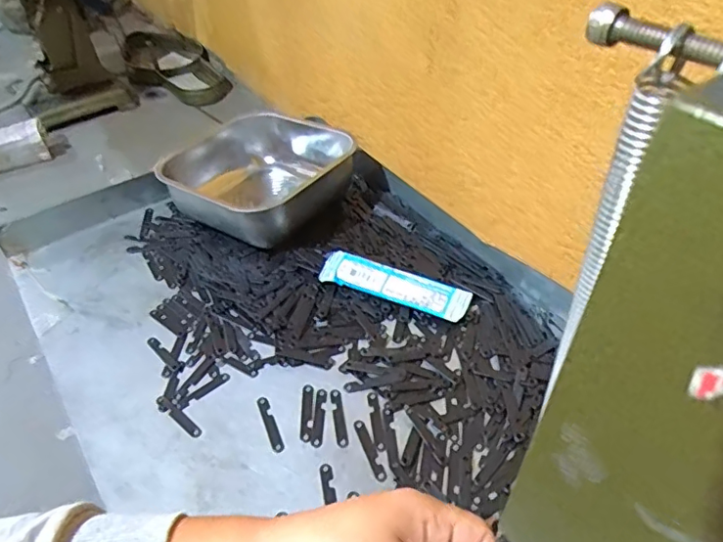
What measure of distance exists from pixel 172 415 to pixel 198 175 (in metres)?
0.30

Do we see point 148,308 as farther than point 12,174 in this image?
No

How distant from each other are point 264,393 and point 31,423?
1457mm

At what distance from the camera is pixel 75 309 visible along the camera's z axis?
52.4 centimetres

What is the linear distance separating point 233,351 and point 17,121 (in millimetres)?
2115

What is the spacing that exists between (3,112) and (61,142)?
25.2cm

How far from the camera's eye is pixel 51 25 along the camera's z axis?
2.08 m

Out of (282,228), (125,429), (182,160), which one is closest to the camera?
(125,429)

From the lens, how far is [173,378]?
1.518ft

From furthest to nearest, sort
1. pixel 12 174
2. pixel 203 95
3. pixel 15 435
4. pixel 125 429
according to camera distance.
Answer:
pixel 203 95 > pixel 12 174 > pixel 15 435 > pixel 125 429

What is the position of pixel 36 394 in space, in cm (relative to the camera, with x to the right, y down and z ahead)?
(-93.6, 35.7, 154.8)

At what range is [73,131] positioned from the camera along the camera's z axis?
2221 mm

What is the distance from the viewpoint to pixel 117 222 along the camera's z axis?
0.62 metres

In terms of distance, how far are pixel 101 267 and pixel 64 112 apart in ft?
6.71

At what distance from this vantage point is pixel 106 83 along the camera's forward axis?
2.38m

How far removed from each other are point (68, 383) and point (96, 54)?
7.311ft

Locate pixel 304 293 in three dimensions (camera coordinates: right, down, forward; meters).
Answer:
(-0.055, 0.021, 0.525)

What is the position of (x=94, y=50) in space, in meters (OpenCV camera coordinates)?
(-1.093, -0.899, 2.259)

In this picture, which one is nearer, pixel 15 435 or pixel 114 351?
pixel 114 351

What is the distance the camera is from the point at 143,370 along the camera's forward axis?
1.530 ft

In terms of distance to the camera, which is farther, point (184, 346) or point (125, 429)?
point (184, 346)

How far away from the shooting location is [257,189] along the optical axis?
68.7 cm

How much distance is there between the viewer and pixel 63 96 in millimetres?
2296
